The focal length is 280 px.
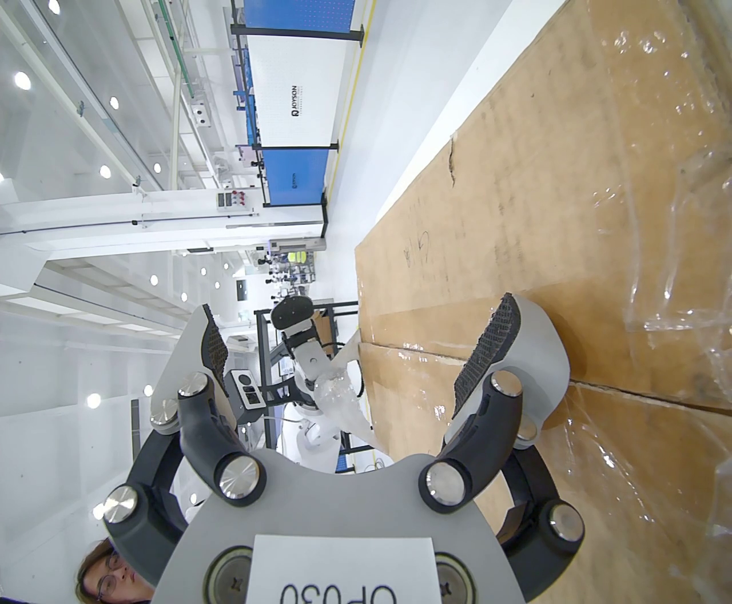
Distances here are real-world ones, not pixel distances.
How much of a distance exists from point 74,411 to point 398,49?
5.994 meters

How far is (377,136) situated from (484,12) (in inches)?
51.03

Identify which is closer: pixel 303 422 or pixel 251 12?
pixel 303 422

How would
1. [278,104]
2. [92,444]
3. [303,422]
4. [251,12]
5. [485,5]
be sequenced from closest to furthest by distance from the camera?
[303,422] < [485,5] < [251,12] < [278,104] < [92,444]

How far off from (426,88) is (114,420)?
6326mm

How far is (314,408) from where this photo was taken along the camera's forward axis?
1.373ft

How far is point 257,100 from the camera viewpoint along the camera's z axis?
2.812 meters

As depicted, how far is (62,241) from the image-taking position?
2.984 meters

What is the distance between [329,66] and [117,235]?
3.024 metres

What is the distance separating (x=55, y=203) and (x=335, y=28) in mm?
3627

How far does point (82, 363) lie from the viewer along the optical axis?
13.295 ft

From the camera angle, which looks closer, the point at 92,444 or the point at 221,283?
the point at 92,444

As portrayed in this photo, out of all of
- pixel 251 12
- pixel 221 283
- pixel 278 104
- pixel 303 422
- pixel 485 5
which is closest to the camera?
pixel 303 422

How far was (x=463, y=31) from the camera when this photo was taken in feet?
3.814

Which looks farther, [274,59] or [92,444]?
[92,444]

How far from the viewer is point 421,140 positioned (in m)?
1.634

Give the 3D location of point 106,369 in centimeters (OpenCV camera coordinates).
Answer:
(-419.0, 130.9, 446.4)

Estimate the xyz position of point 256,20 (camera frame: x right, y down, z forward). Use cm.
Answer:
(-80.2, -225.7, 212.0)

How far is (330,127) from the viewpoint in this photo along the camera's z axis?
3255 millimetres

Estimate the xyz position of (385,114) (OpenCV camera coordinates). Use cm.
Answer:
(24.7, -138.0, 207.5)

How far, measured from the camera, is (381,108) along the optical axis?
212.4 centimetres

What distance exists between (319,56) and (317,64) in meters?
0.071

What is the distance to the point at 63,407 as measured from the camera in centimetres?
365.6
